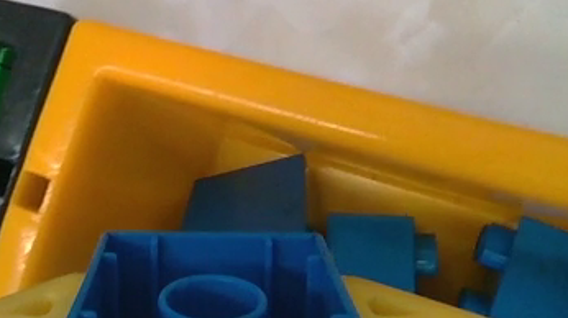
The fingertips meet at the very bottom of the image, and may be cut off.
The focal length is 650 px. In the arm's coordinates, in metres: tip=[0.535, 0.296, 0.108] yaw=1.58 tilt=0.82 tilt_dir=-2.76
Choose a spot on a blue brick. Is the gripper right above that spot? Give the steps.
Blue brick: pixel (258, 197)
Spot straight below the gripper: (200, 309)
Error right in the image ~ -0.010 m (measured in the arm's xy plane; from this camera angle, the point appears right of the landing spot)
Error up in the image ~ 0.023 m
Image right, in the arm's axes = (cos(yaw), sin(yaw)) = (cos(1.58), sin(1.58)) = (-0.009, 1.000)
Image up, in the arm's axes = (-sin(yaw), cos(yaw)) = (-1.000, -0.009)
Move = error right * image right + error up * image up = -0.010 * (-0.009, 1.000) + 0.023 * (-1.000, -0.009) = (-0.023, -0.010) m
Goal = tip + move = (0.535, 0.296) + (-0.023, -0.010) = (0.512, 0.286) m
Length of the move = sqrt((-0.023)**2 + (-0.010)**2) = 0.025 m
Lined up (within 0.02 m)? 0.025 >= 0.02, so no
